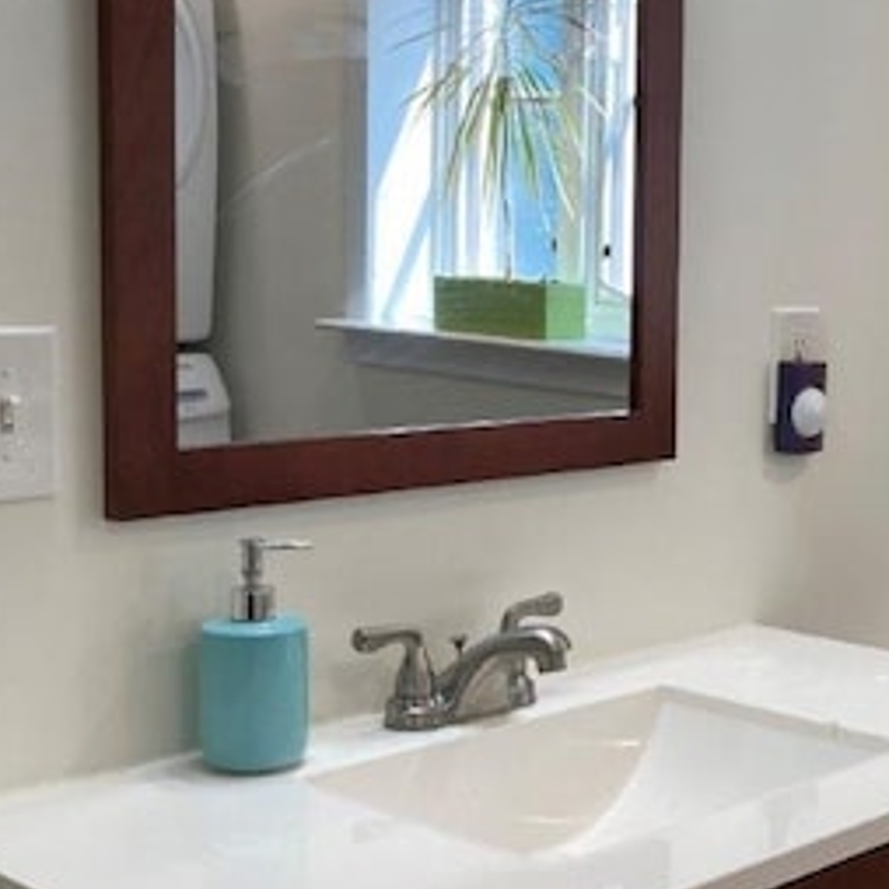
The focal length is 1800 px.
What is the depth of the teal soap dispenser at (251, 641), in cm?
133.4
